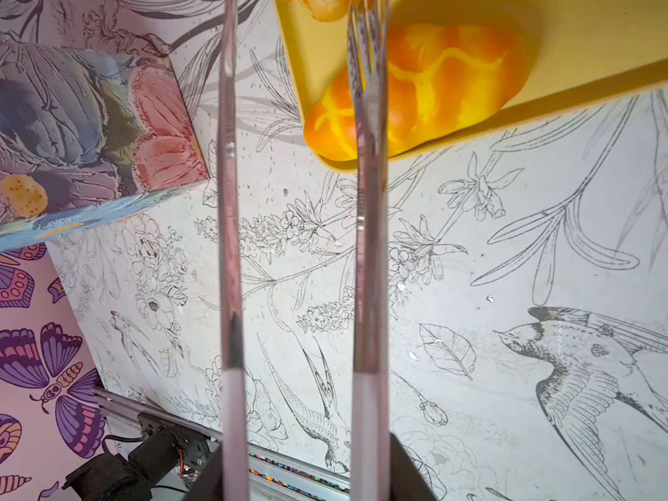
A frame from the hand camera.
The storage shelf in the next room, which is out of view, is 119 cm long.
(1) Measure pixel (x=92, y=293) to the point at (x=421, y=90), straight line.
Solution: around 0.637 metres
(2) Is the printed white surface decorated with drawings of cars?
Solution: No, it is decorated with line drawings of birds and plants.
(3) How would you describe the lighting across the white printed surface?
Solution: Bright, with darker edges
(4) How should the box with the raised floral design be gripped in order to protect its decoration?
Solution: Gently, by its sides
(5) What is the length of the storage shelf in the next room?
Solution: 119 cm
